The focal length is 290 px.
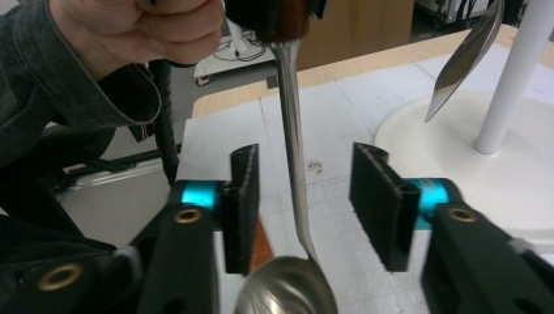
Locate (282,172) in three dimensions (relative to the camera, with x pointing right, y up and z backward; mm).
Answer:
(7, -18, -327)

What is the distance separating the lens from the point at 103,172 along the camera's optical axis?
4.971 ft

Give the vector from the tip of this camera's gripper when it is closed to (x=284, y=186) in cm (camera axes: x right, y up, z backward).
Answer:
(-0.1, -2.6, -19.7)

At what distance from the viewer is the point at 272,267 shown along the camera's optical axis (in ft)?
0.592

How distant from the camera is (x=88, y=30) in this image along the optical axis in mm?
189

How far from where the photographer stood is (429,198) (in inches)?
3.04

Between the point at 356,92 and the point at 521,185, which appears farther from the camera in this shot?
the point at 356,92

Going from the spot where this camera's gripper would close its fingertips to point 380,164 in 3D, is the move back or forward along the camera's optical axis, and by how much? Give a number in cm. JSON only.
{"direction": "back", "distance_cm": 2.2}

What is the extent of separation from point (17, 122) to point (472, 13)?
2.097 m

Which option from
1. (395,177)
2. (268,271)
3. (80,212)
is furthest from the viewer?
(80,212)

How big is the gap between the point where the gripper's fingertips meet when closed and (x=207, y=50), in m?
0.115

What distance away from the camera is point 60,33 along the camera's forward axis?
19.8 centimetres

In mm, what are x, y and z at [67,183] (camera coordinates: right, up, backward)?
(-1090, -143, -1464)

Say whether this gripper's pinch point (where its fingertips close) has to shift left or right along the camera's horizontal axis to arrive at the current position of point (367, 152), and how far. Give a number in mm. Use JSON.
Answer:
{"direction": "right", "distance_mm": 23}

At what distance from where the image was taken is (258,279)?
17.8cm

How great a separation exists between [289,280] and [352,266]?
78mm

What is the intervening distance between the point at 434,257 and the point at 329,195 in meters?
0.220

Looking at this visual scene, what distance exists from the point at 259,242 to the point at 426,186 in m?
0.196

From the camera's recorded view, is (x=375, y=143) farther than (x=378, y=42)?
No

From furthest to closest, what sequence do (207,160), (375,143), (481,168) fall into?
(207,160) → (375,143) → (481,168)

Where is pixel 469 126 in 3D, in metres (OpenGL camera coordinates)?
(0.208, 0.033, -0.305)

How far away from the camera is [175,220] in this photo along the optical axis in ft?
0.215

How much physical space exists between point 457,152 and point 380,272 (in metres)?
0.150

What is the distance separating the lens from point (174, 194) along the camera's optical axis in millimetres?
81

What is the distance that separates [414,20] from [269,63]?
1080 mm

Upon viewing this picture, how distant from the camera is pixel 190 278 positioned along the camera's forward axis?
5.0 centimetres

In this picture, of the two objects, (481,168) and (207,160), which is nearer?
(481,168)
